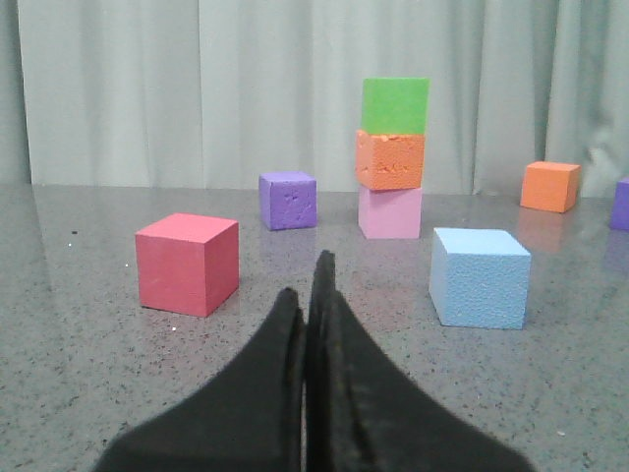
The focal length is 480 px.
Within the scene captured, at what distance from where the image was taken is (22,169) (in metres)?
0.82

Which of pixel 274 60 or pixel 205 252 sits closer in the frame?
pixel 205 252

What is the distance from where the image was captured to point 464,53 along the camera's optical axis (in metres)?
0.74

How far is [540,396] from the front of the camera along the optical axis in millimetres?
285

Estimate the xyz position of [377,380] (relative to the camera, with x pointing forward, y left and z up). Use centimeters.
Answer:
(7.8, -1.0, -2.7)

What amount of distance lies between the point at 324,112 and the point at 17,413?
0.60 meters

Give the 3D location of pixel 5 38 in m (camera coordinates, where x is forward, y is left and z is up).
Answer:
(0.758, 0.484, 0.274)

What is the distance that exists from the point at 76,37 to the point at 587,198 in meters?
0.85

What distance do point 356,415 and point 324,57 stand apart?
73.4 cm

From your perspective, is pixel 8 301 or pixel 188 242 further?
pixel 8 301

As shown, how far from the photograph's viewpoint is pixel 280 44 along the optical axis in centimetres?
74.8

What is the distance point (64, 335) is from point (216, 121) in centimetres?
49.8

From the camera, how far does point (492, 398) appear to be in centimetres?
28.2

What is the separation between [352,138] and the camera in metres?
0.78

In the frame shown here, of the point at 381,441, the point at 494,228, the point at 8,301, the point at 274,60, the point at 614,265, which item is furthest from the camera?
the point at 274,60

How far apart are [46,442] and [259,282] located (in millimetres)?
216

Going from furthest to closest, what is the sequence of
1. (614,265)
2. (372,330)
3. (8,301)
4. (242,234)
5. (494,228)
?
(494,228) > (242,234) > (614,265) > (8,301) > (372,330)

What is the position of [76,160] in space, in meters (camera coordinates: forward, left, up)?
(0.806, 0.397, 0.089)

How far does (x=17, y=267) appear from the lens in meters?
0.46

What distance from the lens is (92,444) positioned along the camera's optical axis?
24.3 cm

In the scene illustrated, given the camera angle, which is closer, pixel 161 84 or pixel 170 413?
pixel 170 413

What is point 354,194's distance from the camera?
0.78m

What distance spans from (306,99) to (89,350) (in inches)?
21.17
